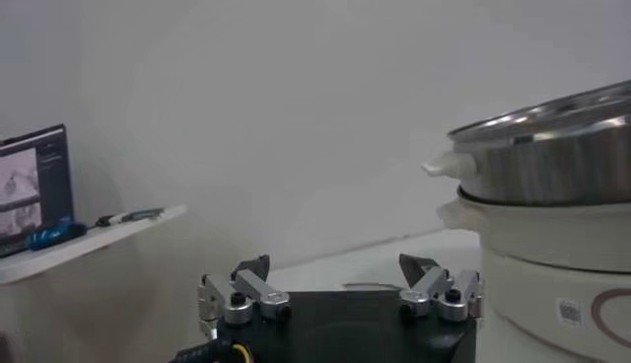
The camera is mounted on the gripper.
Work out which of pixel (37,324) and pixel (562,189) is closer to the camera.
pixel (562,189)
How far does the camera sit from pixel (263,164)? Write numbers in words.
thirty inches
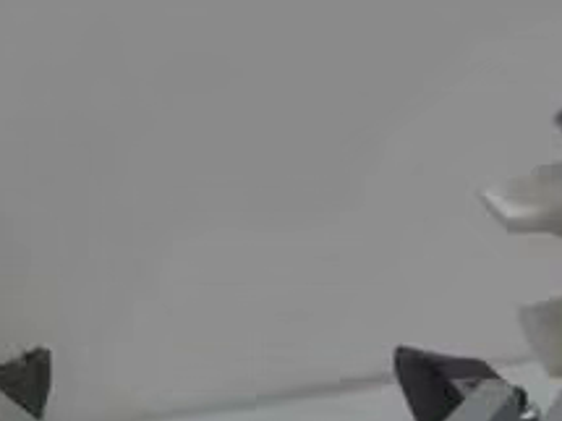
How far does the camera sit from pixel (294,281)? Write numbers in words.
thirty inches
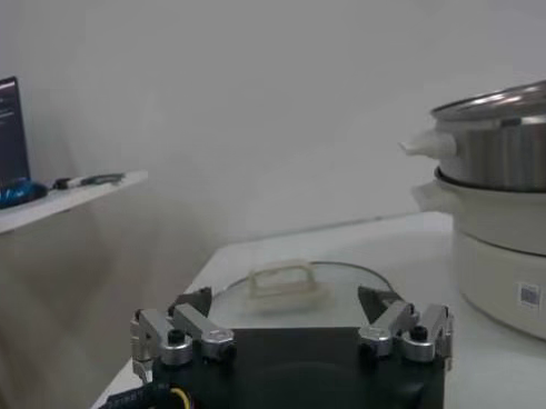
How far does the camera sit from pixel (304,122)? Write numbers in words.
thirty inches
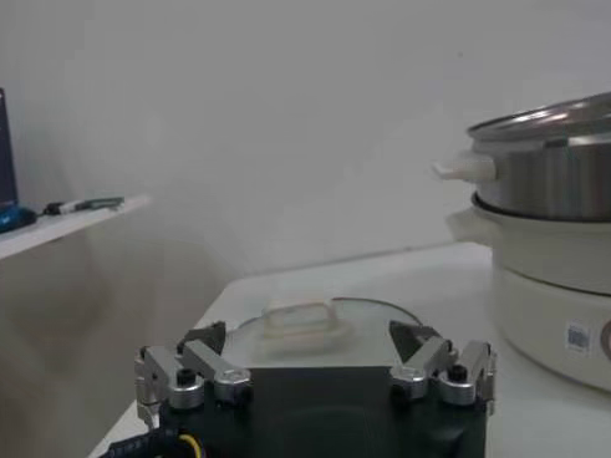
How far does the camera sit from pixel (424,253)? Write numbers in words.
thirty inches
